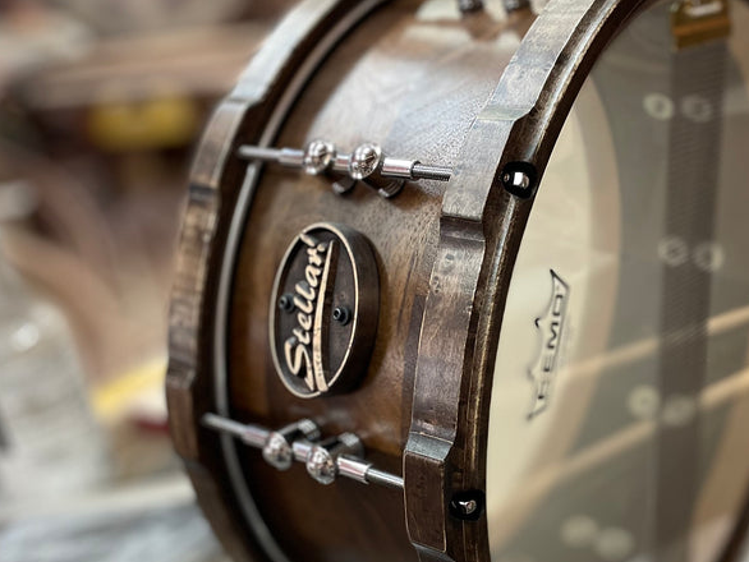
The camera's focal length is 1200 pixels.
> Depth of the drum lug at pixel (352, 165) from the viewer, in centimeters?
about 53.2 centimeters
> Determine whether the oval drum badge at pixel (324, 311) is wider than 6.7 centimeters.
nope
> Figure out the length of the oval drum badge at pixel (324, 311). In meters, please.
about 0.078 meters
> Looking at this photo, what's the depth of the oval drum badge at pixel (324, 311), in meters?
about 0.542 meters
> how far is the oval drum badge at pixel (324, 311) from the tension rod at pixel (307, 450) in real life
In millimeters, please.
about 65 millimeters
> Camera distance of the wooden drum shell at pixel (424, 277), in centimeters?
about 52.1 centimeters
